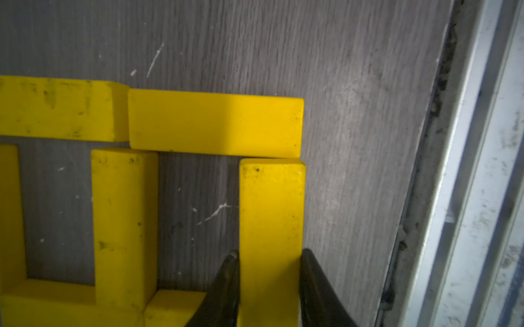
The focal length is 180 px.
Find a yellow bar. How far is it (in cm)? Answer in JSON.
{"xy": [179, 121], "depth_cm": 9.4}
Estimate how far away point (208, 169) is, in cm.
11.1
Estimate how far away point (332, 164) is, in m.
0.11
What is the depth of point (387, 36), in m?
0.10
